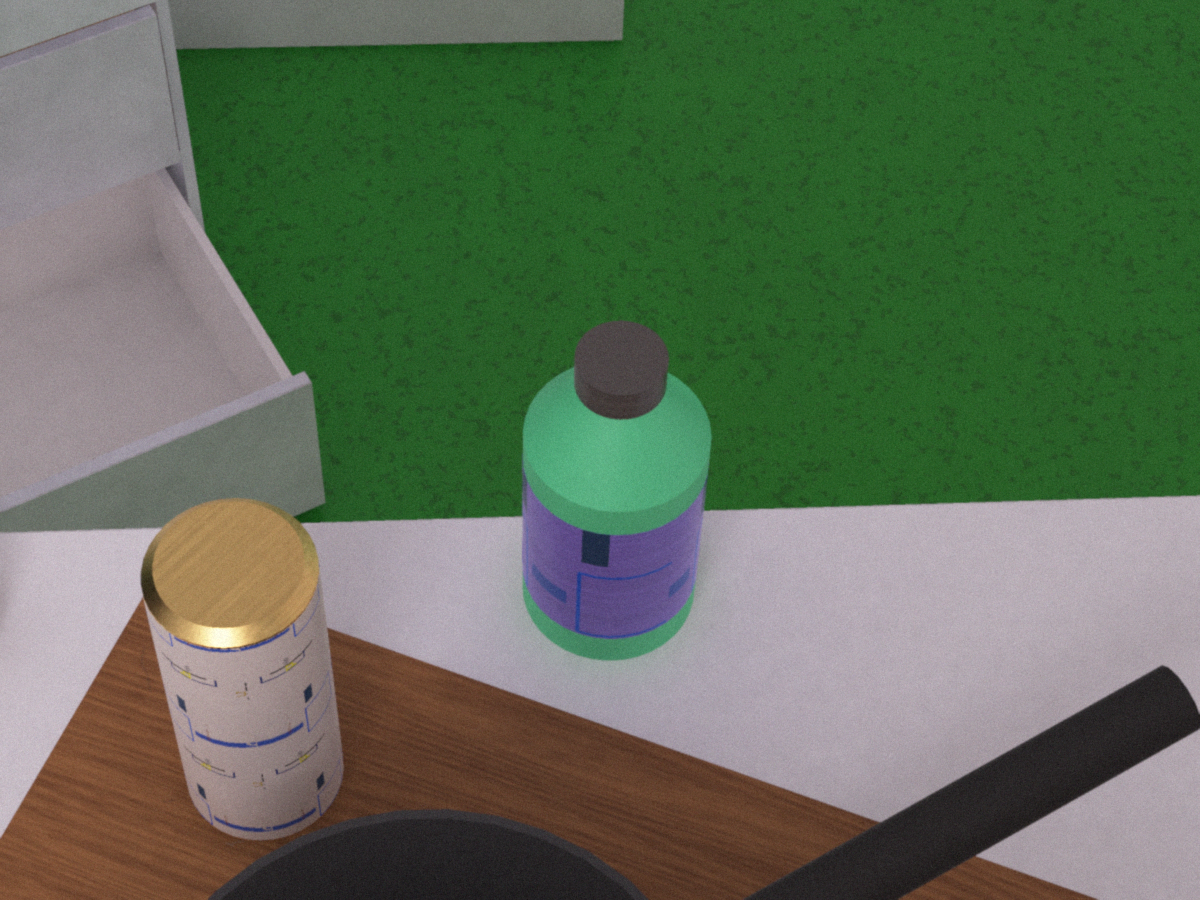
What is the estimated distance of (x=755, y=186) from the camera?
2.053m

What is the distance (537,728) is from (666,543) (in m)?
0.086

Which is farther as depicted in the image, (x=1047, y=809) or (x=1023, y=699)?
(x=1023, y=699)

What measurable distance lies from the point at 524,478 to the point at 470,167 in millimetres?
1277

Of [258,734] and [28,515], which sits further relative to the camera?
[28,515]

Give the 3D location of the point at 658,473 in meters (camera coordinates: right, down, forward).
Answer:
(0.019, 0.008, 0.778)

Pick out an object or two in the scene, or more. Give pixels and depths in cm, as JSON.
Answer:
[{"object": "can", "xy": [246, 665], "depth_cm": 71.3}]

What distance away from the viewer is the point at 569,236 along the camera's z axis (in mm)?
2014

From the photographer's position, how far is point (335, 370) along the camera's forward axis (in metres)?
1.925

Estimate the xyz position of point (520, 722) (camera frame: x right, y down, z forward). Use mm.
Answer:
(-28, 95, 840)

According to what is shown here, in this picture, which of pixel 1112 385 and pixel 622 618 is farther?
pixel 1112 385

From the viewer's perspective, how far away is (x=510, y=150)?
206.9 centimetres

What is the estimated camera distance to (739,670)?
855 mm

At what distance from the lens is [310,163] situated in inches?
80.85

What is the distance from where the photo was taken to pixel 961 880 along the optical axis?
809 millimetres

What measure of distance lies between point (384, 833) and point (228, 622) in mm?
79

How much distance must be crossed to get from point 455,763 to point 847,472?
1.083m

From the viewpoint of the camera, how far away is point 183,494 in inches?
68.31
